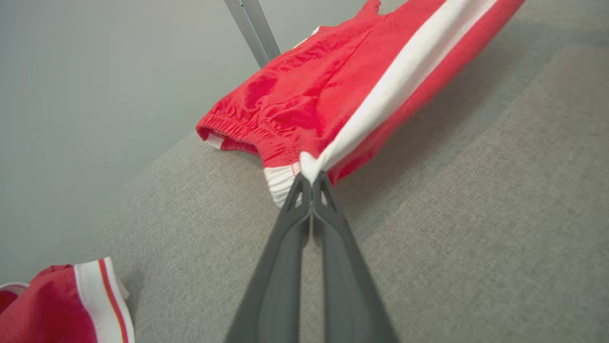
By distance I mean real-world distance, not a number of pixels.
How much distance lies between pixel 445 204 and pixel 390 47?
177 mm

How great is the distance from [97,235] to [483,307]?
35.8 cm

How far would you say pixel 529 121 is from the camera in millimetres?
164

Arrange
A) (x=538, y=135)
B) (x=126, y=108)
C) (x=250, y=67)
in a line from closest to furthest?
1. (x=538, y=135)
2. (x=126, y=108)
3. (x=250, y=67)

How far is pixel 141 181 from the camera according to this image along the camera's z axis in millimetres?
297

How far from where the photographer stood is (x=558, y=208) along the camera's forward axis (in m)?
0.130

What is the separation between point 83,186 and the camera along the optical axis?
518 millimetres

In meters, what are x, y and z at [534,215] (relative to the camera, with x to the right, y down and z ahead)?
(0.136, 0.030, 0.132)

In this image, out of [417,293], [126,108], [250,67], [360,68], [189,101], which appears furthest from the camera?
[250,67]

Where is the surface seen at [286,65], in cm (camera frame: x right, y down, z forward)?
(-2.3, -12.8, 30.1)

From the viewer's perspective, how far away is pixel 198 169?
258mm

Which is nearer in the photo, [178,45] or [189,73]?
[178,45]

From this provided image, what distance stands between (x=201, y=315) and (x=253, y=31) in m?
0.620

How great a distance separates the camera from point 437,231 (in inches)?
5.61

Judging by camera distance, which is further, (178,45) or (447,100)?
(178,45)

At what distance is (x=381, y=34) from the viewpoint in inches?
10.32

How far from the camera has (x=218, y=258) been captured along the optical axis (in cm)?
17.9

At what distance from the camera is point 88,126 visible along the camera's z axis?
475 millimetres

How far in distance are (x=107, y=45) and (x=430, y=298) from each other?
62.9 cm

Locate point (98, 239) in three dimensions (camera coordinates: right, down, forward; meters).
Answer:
(-0.229, 0.084, 0.250)

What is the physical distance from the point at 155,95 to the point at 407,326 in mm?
616

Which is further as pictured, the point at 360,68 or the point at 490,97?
the point at 360,68

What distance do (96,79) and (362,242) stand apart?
1.923ft
